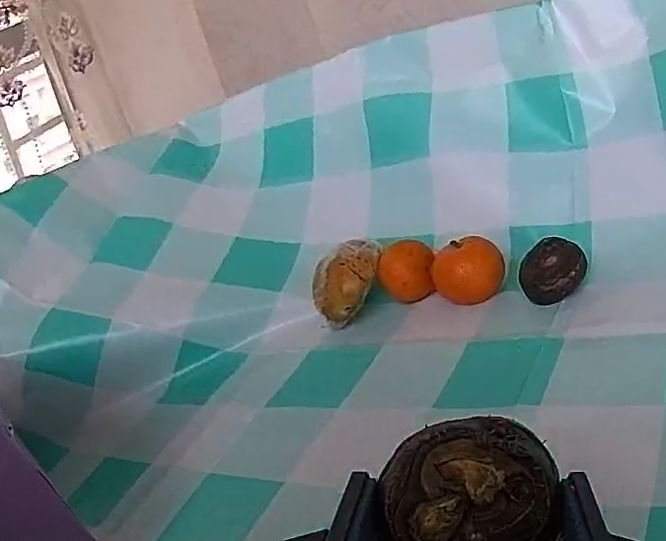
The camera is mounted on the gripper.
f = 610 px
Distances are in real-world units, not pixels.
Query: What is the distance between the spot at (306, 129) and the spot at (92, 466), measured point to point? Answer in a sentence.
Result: A straight line from the spot at (306, 129) to the spot at (92, 466) would be 31.8 centimetres long.
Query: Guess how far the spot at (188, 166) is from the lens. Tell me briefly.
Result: The depth of the spot at (188, 166) is 56.9 centimetres.
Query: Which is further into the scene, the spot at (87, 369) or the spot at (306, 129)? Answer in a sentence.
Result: Depth comparison of the spot at (87, 369) and the spot at (306, 129): the farther is the spot at (306, 129).
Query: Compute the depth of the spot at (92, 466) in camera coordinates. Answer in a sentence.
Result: The range from the camera to the spot at (92, 466) is 38.4 centimetres.
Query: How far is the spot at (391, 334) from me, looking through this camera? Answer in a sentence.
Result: The z-distance from the camera to the spot at (391, 334) is 38.2 centimetres.
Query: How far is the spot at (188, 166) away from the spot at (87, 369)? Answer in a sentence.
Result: The distance separating the spot at (188, 166) and the spot at (87, 369) is roughly 22.4 centimetres.
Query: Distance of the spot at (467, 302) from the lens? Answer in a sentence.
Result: The spot at (467, 302) lies at roughly 36.9 centimetres from the camera.
